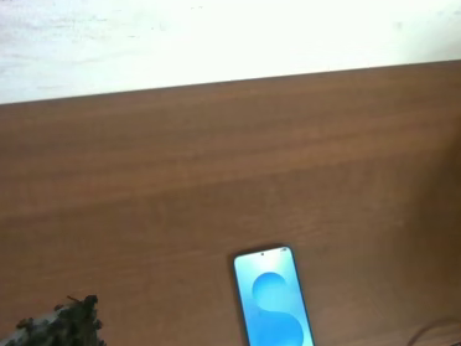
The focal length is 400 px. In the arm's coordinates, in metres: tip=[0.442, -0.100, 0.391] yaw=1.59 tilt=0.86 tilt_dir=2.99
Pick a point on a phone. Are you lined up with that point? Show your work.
Phone: at (267, 277)
Going straight down, the gripper lands at: (221, 343)
Offset right in the picture ≈ 0.048 m
Offset up in the picture ≈ 0.076 m
Picture right, in the arm's axes = (cos(yaw), sin(yaw)) = (cos(1.59), sin(1.59)) = (-0.019, 1.000)
Picture up, in the arm's axes = (-sin(yaw), cos(yaw)) = (-1.000, -0.019)
Move = offset right · picture right + offset up · picture up = 0.048 · (-0.019, 1.000) + 0.076 · (-1.000, -0.019) = (-0.077, 0.047) m
Goal = tip + move = (0.442, -0.100) + (-0.077, 0.047) = (0.365, -0.053) m
Distance to move = √((-0.077)² + 0.047²) = 0.090 m
Lined up (within 0.02 m)? 0.090 ≥ 0.02, so no
